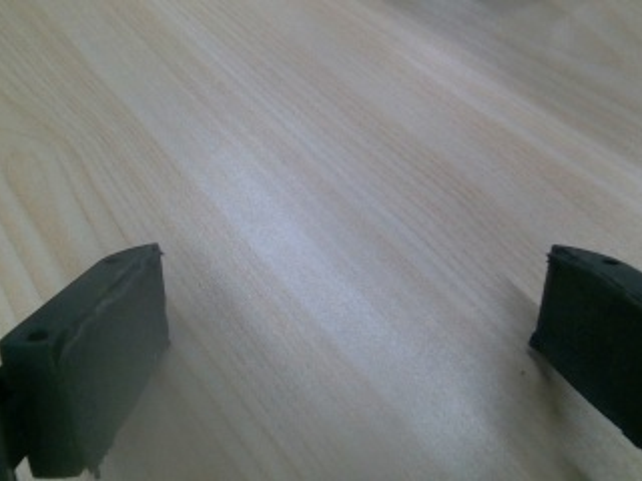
Give the depth of the spot at (392, 115) relative to the camera. Report lengths in inches. -> 5.6
Order the spot at (586, 281) and the spot at (630, 105) by distance to the camera: which is closest? -> spot at (586, 281)
What distance is there between the spot at (610, 389) and the spot at (496, 265), in inches? -> 1.7
which is deeper the spot at (496, 265) or the spot at (610, 389) -> spot at (496, 265)
